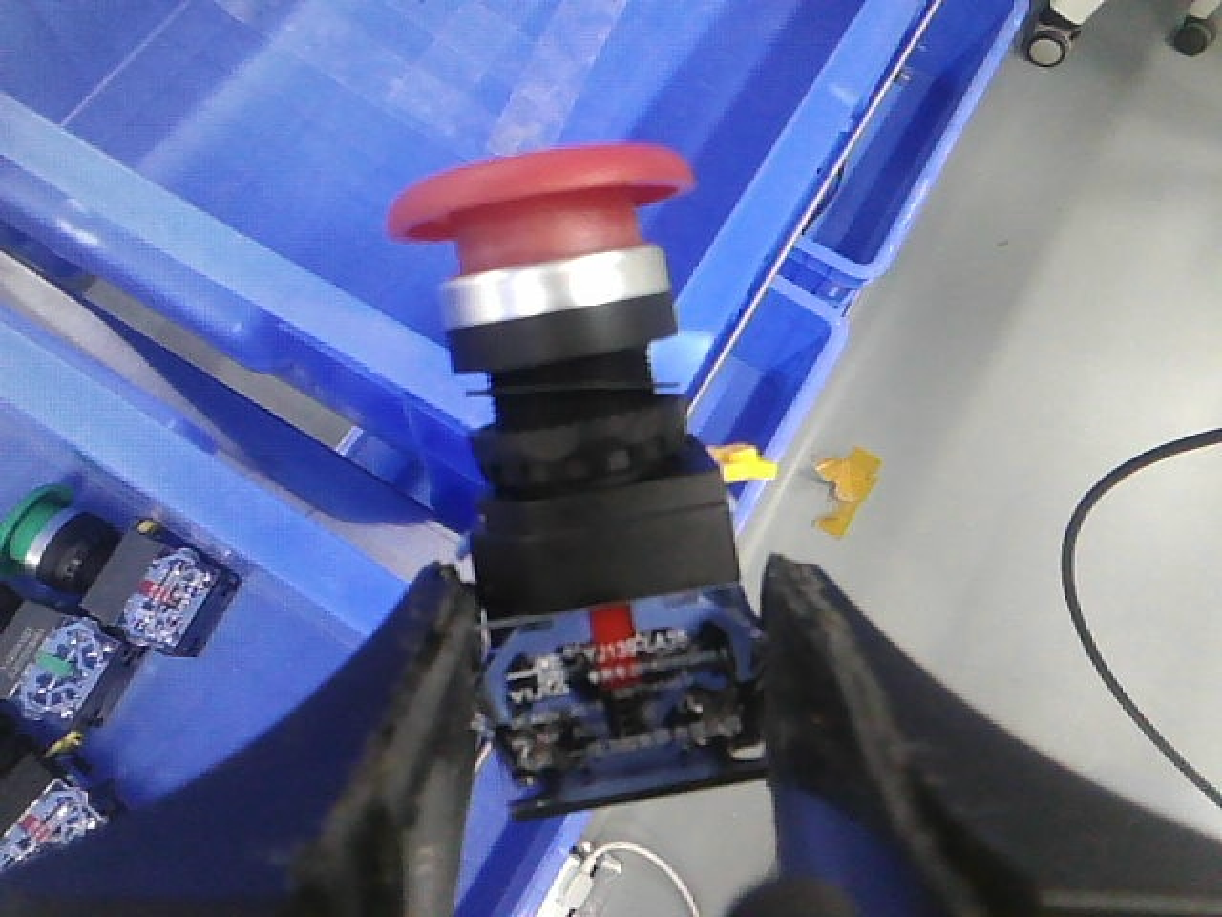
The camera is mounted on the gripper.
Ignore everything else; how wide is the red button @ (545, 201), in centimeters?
In reality, the red button @ (545, 201) is 1.3 cm wide.
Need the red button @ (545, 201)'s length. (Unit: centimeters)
The object referred to as the red button @ (545, 201) is roughly 4.0 cm long.
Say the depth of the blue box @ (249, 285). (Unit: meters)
From the viewpoint of this photo, the blue box @ (249, 285) is 0.247 m away.
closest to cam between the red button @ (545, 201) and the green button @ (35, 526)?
In the comparison between the red button @ (545, 201) and the green button @ (35, 526), the closer to the camera is the red button.
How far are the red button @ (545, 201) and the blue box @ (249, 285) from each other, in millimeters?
Taking depth into account, the red button @ (545, 201) and the blue box @ (249, 285) are 158 mm apart.
